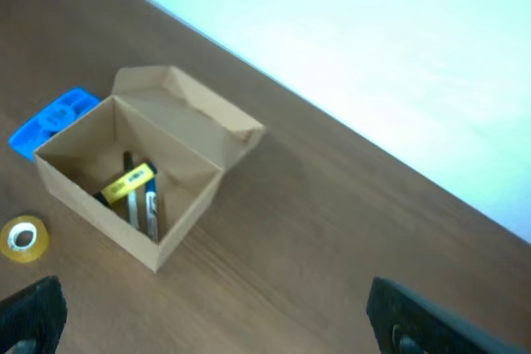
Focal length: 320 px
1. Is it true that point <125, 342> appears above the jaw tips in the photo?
no
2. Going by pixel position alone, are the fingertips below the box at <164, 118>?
yes
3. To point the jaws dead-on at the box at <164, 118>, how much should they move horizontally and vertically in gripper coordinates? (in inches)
3.2 in to the left; 1.8 in down
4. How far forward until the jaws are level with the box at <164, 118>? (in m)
about 0.384 m
